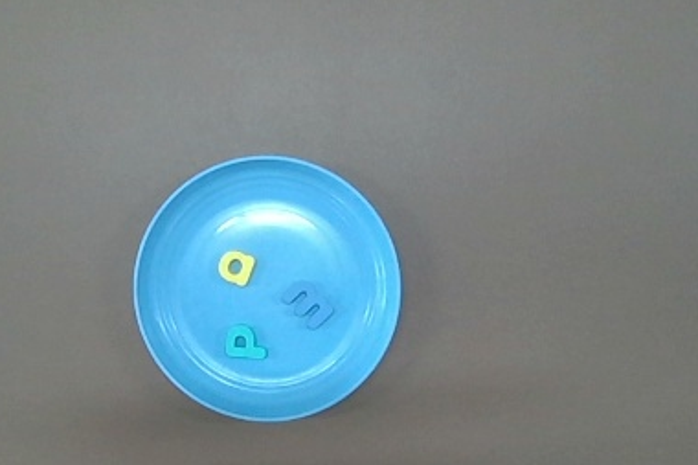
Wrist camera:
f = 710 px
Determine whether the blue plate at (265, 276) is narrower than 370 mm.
Yes
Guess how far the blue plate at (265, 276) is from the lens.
548 mm
